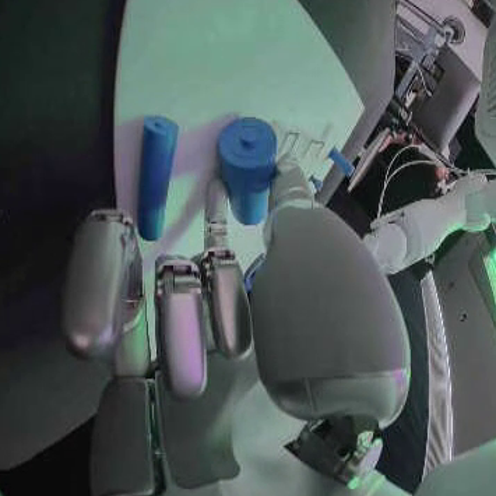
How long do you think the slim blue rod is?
5.1 centimetres
